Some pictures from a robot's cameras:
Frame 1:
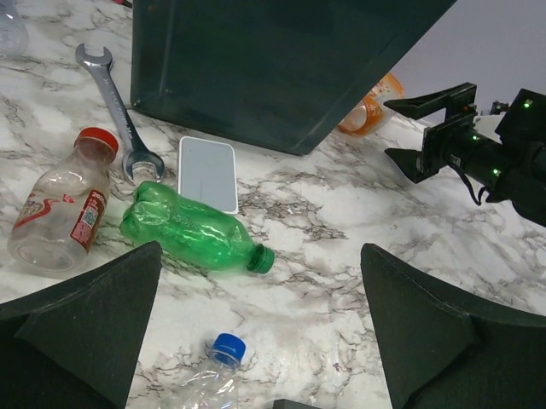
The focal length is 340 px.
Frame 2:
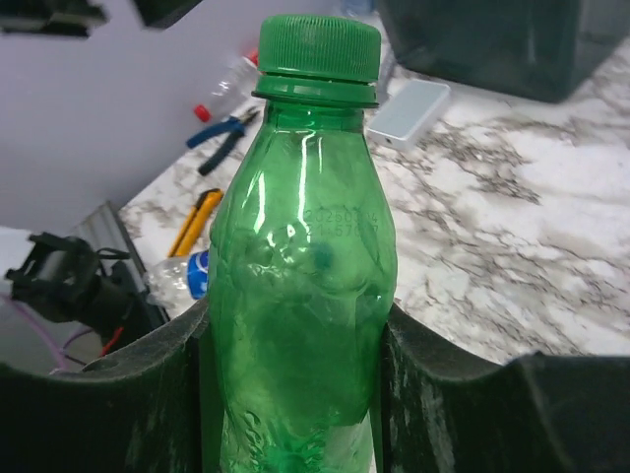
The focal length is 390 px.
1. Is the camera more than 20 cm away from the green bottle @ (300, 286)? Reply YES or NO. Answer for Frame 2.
NO
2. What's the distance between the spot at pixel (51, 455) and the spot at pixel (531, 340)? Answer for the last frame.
34.3 cm
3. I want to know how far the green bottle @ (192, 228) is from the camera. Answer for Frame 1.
31.7 cm
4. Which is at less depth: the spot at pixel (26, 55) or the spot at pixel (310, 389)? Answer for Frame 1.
the spot at pixel (310, 389)
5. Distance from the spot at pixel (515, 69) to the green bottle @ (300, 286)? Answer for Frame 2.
44.7 cm
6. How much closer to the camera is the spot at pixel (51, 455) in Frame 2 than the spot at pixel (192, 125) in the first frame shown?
39.3 cm
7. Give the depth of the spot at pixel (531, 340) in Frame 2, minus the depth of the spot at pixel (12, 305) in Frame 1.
23.3 cm
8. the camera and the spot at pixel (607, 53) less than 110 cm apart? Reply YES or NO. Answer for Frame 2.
YES
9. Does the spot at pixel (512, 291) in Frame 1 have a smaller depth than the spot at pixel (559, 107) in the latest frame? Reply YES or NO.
NO
